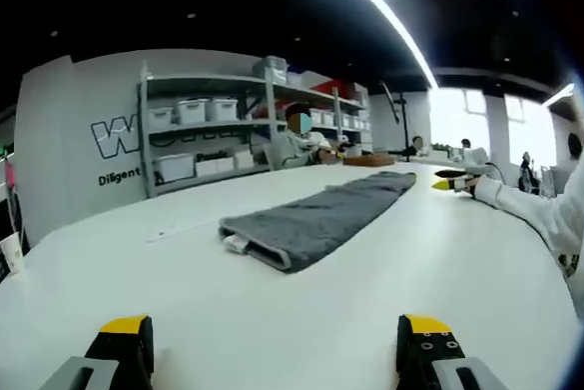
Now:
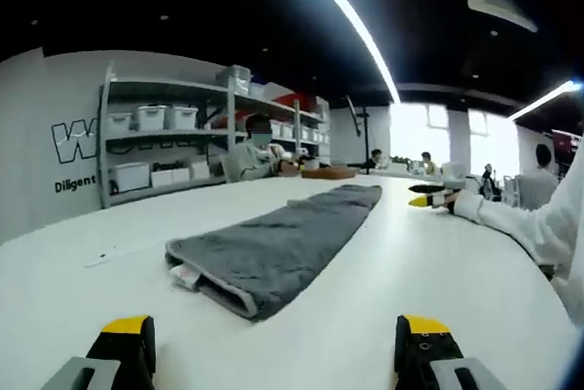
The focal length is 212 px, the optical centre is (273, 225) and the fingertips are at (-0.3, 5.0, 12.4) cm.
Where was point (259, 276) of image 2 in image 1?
[294, 242]
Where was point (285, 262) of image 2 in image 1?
[315, 232]
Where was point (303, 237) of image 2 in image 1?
[334, 216]
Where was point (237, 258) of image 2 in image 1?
[277, 230]
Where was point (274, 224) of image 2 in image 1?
[310, 206]
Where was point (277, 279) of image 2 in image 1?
[308, 244]
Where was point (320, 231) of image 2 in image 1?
[350, 211]
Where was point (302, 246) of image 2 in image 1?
[332, 222]
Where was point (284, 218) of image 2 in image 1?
[320, 201]
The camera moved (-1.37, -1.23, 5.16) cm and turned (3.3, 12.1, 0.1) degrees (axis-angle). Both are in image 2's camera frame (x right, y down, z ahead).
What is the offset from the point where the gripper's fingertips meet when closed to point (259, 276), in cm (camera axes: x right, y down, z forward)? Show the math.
In image 1: (294, 242)
Lens distortion: small
Without the rotation = (294, 242) rotated by (-3.3, -12.1, -0.1) degrees = (249, 254)
Shift in y = 254 − 276 = -22 px
Pixels from centre = 254 − 225 = 29 px
Depth = (focal length × move down − pixels from centre × move ahead) ÷ shift = (212 × (-1.23) − 29 × 5.16) ÷ (-22) = (-260.76 − 149.64) ÷ (-22) = -410.4 ÷ (-22) = 18.7 cm
Right of the camera = (x − centre x) × depth ÷ focal length = (259 − 273) × 18.7 ÷ 212 = -1.2 cm
Down from the camera = (y − centre y) × depth ÷ focal length = (276 − 225) × 18.7 ÷ 212 = 4.5 cm
From the fingertips = (right, down, depth) − fingertips = (-1.2, 4.5, 18.7) − (-0.3, 5.0, 12.4) = (-0.9, -0.5, 6.3) cm
Between the fingers? no
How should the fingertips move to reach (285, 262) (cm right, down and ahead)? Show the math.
In image 1: (315, 232)
Lens distortion: small
Without the rotation = (315, 232) rotated by (-3.3, -12.1, -0.1) degrees = (270, 244)
Shift in y = 244 − 262 = -18 px
Pixels from centre = 244 − 225 = 19 px
Depth = (focal length × move down − pixels from centre × move ahead) ÷ shift = (212 × (-1.23) − 19 × 5.16) ÷ (-18) = (-260.76 − 98.04) ÷ (-18) = -358.8 ÷ (-18) = 19.9 cm
Right of the camera = (x − centre x) × depth ÷ focal length = (285 − 273) × 19.9 ÷ 212 = 1.1 cm
Down from the camera = (y − centre y) × depth ÷ focal length = (262 − 225) × 19.9 ÷ 212 = 3.5 cm
From the fingertips = (right, down, depth) − fingertips = (1.1, 3.5, 19.9) − (-0.3, 5.0, 12.4) = (1.4, -1.5, 7.5) cm
Between the fingers? no
